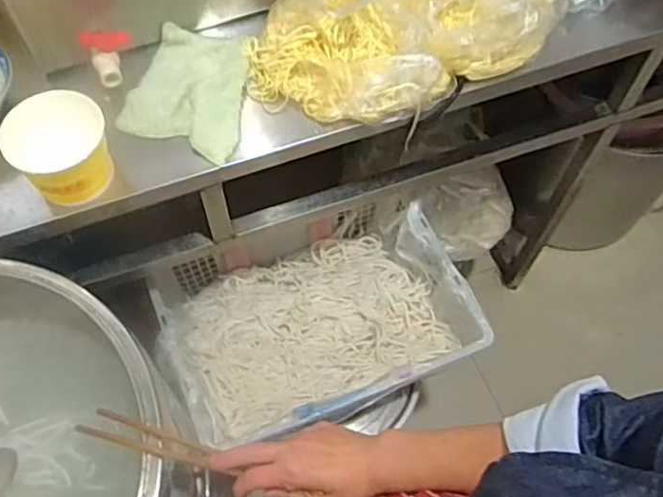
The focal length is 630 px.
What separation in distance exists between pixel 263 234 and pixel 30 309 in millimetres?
441

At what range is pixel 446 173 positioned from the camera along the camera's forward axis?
1.098 metres

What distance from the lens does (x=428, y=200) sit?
3.734 ft

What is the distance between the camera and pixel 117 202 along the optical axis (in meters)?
0.814

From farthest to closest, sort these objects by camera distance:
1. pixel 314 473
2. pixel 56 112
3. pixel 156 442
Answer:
pixel 56 112 → pixel 156 442 → pixel 314 473

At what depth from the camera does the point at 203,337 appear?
3.390ft

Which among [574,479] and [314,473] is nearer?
[574,479]

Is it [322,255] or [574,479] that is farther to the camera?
[322,255]

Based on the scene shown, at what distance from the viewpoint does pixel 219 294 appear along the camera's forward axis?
3.634ft

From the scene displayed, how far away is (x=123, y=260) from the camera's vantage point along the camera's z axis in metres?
0.939

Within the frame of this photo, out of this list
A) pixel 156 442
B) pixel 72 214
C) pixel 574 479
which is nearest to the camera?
pixel 574 479

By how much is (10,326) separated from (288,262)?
502mm

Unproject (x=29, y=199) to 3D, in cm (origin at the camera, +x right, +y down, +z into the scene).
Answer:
(-38.8, -6.3, 78.8)

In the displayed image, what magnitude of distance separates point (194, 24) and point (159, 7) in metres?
0.052

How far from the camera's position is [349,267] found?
115.2cm

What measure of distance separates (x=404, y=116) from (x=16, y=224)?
20.48 inches

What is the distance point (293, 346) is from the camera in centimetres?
104.6

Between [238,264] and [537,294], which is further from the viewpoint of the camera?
[537,294]

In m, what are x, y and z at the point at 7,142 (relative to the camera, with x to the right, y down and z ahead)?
(-0.370, -0.121, 0.702)

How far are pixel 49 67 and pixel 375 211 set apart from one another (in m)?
0.596

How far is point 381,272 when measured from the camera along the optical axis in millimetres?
1127

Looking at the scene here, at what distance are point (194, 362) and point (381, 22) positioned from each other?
578mm

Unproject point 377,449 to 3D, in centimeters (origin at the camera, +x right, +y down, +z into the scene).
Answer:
(3.8, 16.8, 51.8)
